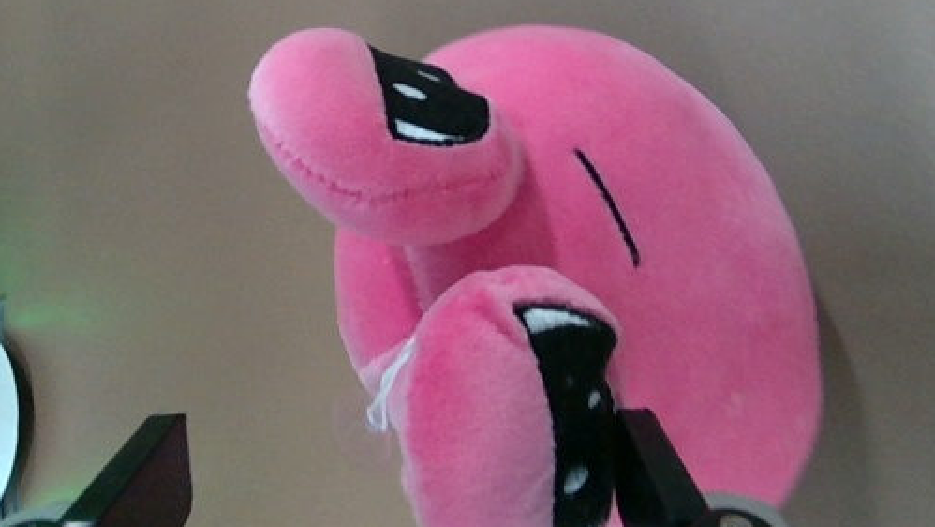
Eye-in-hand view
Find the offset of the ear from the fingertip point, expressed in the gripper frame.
left: 0.1 cm, up: 6.3 cm and back: 0.7 cm
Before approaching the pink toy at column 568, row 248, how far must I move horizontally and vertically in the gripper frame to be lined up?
right: 4.0 cm and up: 3.6 cm
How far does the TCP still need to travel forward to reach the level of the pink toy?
1.6 cm
